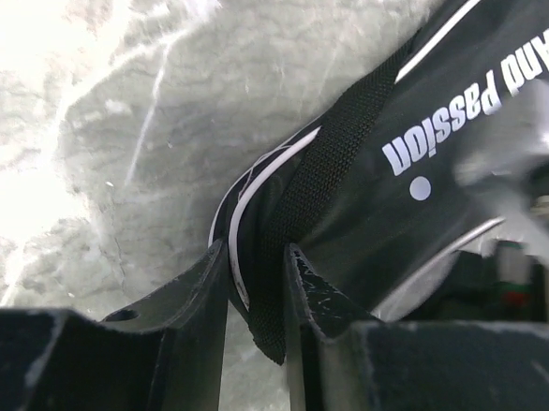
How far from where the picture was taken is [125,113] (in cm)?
14.2

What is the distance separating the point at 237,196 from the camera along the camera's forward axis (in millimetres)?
156

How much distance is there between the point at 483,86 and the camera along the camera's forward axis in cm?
19.0

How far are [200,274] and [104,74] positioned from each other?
3.40 inches

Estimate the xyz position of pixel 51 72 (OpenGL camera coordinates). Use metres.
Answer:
(-0.080, 0.047, -0.130)

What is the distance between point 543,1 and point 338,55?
0.118 meters

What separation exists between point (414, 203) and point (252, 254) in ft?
0.312

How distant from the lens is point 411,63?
178 mm

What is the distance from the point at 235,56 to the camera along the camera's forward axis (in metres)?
0.152

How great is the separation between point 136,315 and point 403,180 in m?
0.154

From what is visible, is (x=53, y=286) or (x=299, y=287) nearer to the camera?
(x=299, y=287)

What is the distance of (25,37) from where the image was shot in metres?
0.124

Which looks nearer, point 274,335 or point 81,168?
point 81,168

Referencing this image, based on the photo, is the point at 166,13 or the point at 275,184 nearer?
the point at 166,13

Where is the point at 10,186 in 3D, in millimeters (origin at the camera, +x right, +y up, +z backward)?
(-97, 7, -134)

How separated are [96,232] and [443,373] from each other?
0.484 ft

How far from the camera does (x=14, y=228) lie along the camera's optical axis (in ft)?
0.452

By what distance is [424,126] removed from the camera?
0.185 m

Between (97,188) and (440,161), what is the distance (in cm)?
16.8

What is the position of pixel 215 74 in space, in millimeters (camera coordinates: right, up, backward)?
(-24, 54, -151)

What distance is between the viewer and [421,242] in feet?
0.669

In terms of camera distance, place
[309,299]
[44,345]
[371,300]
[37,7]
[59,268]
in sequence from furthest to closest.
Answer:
[371,300] > [59,268] > [37,7] > [309,299] > [44,345]

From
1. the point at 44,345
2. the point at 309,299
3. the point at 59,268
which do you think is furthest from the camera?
the point at 59,268
